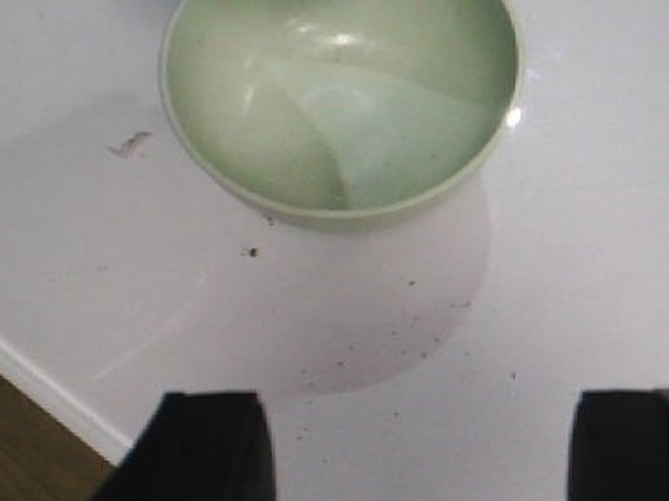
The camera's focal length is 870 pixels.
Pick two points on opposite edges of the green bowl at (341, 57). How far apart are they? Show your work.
Actual size ≈ 12.7 cm
Edges: (163, 67), (518, 67)
Size in pixels = 518 − 163 = 355 px
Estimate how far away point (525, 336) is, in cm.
33.6
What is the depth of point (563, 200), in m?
0.361
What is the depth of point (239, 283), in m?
0.344
